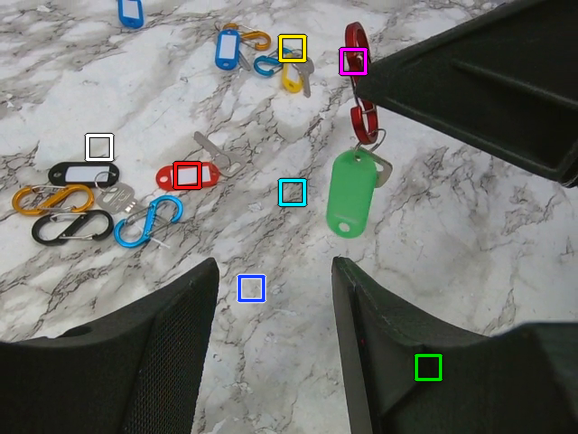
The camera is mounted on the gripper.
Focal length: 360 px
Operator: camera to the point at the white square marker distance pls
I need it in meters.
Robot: 0.279
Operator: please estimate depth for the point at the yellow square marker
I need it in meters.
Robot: 0.374
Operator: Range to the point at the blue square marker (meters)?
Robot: 0.254
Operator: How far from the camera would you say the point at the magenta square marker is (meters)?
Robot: 0.143
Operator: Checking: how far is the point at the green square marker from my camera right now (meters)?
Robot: 0.048
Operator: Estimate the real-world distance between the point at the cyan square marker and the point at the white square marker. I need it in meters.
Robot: 0.158
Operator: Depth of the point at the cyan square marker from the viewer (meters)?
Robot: 0.296
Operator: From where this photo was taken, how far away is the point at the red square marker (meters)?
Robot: 0.280
